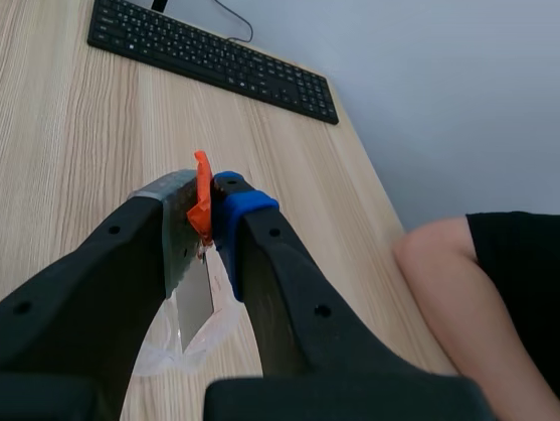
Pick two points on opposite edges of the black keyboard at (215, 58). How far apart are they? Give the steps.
Physical span ≈ 41.2 cm
Opposite edges: (91, 17), (332, 97)
Span in pixels = √((332 - 91)² + (97 - 17)²) = 254 px
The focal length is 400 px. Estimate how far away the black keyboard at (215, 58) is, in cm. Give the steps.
Distance = focal length · physical span / span in pixels = 400 · 41.2 / 254 = 64.9 cm
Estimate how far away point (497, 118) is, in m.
0.687
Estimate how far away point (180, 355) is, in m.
0.318
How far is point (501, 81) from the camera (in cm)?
65.8
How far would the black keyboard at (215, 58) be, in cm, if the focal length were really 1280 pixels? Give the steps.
Distance = focal length · physical span / span in pixels = 1280 · 41.2 / 254 = 207.6 cm
